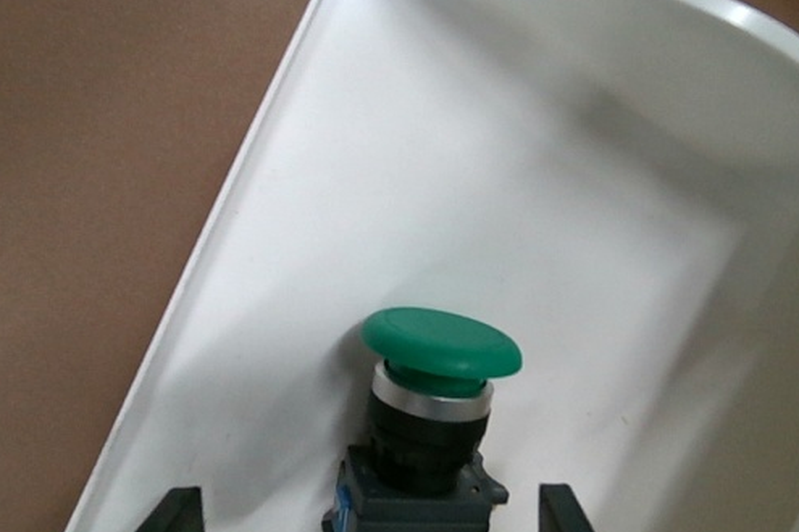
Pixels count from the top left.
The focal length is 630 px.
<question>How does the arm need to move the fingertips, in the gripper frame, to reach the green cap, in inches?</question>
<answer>0.7 inches right, 1.8 inches up, 1.0 inches back</answer>
